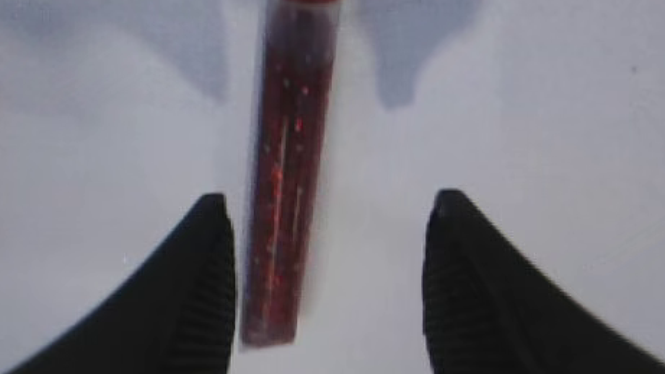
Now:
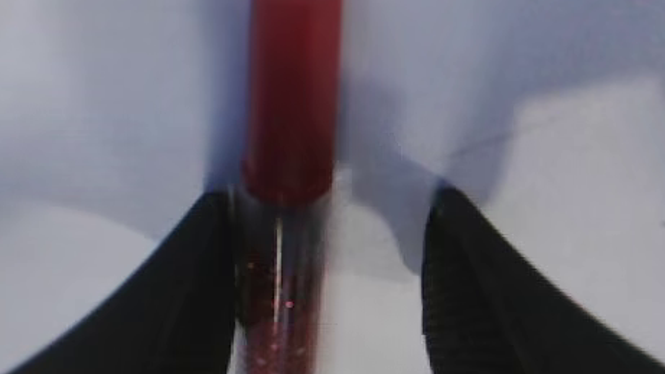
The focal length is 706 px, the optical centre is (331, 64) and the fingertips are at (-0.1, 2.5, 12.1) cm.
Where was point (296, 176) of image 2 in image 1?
out of view
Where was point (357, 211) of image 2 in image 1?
[360, 43]
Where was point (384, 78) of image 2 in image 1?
out of view
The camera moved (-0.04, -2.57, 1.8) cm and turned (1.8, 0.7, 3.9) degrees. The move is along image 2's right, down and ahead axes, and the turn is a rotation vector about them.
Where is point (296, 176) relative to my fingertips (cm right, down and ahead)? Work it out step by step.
In image 1: out of view, so can't triangulate
Estimated depth ≈ 10.4 cm
Right of the camera = (x - centre x) * depth / focal length = (296 - 331) * 10.4 / 706 = -0.5 cm
Down from the camera = (y - centre y) * depth / focal length = (176 - 64) * 10.4 / 706 = 1.6 cm
From the fingertips = (right, down, depth) - fingertips = (-0.5, 1.6, 10.4) - (-0.1, 2.5, 12.1) = (-0.4, -0.9, -1.7) cm
Is that point where the fingertips would close? maybe
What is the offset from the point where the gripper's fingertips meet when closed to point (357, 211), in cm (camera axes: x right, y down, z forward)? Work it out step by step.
In image 1: (360, 43)
Lens distortion: small
With the camera's turn undone = (360, 43) rotated by (-1.8, -0.7, -3.9) degrees = (351, 64)
Parallax in y = 64 - 211 = -147 px
Pixels from centre = 64 - 64 = 0 px
Depth = (focal length * move down - pixels from centre * move ahead) / parallax = (706 * (-2.57) - 0 * 1.8) / (-147) = (-1814.42 - 0) / (-147) = -1814.42 / (-147) = 12.3 cm
Right of the camera = (x - centre x) * depth / focal length = (357 - 331) * 12.3 / 706 = 0.5 cm
Down from the camera = (y - centre y) * depth / focal length = (211 - 64) * 12.3 / 706 = 2.6 cm
From the fingertips = (right, down, depth) - fingertips = (0.5, 2.6, 12.3) - (-0.1, 2.5, 12.1) = (0.6, 0.1, 0.2) cm
Is that point where the fingertips would close? yes
